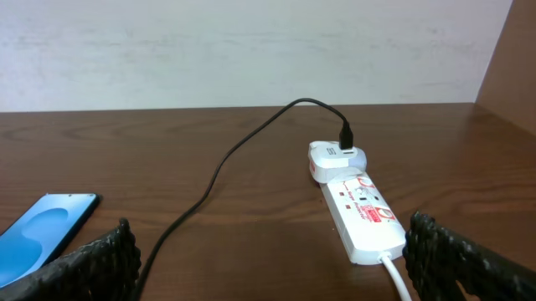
How far must the end effector move forward until its tips are level with the phone?
Answer: about 150 millimeters
Relative to my gripper, is the phone on the left or the right?
Answer: left
